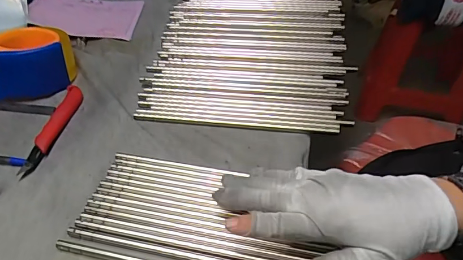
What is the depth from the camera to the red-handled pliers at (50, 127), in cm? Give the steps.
Opposite edges: (79, 88), (20, 179)
Actual size across the view ≈ 12.5 cm
Apparent size = sqrt((79 - 20)^2 + (179 - 88)^2) = 108 px
Focal length ≈ 370 px
Depth = focal length * actual size / apparent size = 370 * 12.5 / 108 = 42.8 cm
